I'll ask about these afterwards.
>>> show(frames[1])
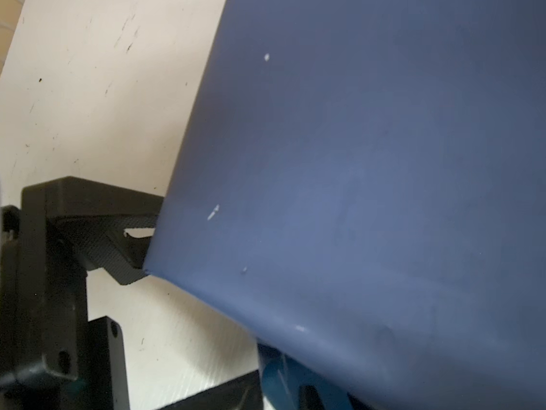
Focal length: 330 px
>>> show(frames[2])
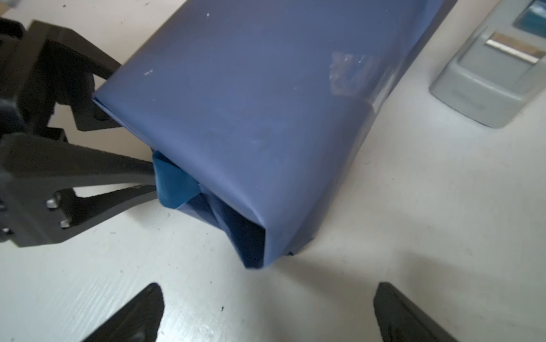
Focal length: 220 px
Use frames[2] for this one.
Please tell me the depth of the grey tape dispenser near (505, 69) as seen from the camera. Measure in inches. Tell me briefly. 5.0 inches.
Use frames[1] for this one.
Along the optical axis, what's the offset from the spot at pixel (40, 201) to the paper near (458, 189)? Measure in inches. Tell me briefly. -2.4 inches.
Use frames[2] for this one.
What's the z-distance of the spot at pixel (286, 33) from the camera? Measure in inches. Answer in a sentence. I'd estimate 4.3 inches.
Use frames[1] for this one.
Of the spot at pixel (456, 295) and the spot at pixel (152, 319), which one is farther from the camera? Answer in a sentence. The spot at pixel (152, 319) is the more distant one.
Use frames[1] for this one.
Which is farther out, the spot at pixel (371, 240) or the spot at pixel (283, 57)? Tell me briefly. The spot at pixel (283, 57), I'd say.
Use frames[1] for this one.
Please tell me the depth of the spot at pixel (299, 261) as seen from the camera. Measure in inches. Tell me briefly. Approximately 3.2 inches.
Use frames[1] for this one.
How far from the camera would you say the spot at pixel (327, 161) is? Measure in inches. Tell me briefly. About 3.3 inches.
